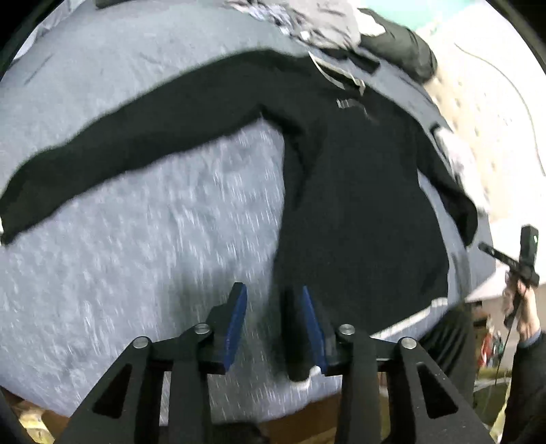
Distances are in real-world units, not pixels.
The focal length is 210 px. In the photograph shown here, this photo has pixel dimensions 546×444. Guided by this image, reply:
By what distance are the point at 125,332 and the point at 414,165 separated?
0.596 meters

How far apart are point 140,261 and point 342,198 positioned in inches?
10.22

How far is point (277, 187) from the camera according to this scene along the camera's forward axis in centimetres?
25.6

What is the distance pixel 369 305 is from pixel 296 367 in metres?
0.131

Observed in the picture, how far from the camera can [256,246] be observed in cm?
22.3

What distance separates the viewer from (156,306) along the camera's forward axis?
6.45 inches

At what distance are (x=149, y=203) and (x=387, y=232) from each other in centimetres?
32.8

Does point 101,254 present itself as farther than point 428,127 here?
No

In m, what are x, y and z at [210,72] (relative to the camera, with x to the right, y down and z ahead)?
(-0.098, -0.242, 0.239)

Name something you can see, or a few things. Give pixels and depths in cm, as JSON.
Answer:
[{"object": "black sweatshirt", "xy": [358, 204], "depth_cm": 29.0}, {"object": "grey bed", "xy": [136, 273], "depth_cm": 16.5}]

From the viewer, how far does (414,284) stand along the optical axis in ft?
0.962

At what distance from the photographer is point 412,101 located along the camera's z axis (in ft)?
2.100

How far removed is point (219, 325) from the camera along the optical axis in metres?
0.082

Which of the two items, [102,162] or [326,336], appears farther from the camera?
[102,162]

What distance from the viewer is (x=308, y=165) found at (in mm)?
277

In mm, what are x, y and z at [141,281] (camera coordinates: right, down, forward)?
(-125, 45, 166)

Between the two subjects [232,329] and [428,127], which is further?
[428,127]

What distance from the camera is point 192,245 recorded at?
0.199 m
